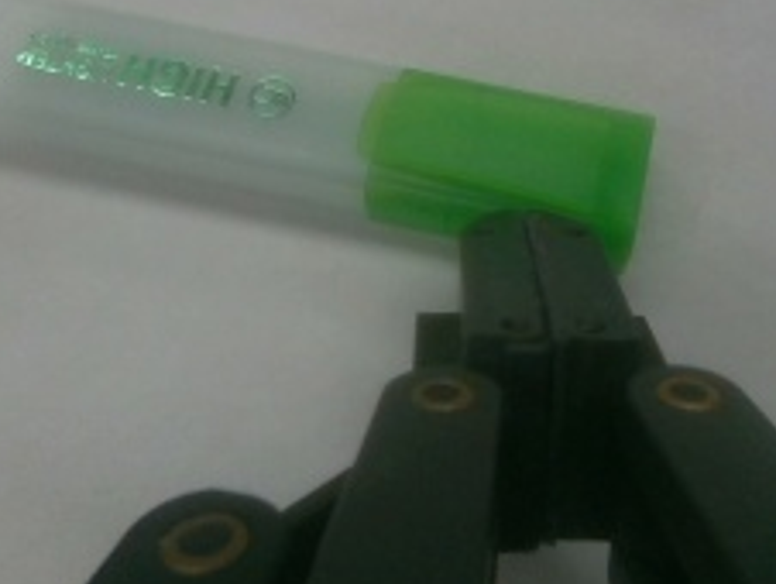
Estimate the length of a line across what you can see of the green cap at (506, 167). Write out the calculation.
Actual size ≈ 4.2 cm
Endpoints: (363, 139), (643, 195)
Apparent size = √((643 - 363)² + (195 - 139)²) = 286 px
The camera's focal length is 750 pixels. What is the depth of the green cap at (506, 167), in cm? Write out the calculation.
Distance = focal length · actual size / apparent size = 750 · 4.2 / 286 = 11.0 cm
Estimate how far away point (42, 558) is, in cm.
10.7
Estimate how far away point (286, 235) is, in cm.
12.3
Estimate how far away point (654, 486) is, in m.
0.06
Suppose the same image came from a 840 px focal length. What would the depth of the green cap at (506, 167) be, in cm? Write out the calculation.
Distance = focal length · actual size / apparent size = 840 · 4.2 / 286 = 12.3 cm
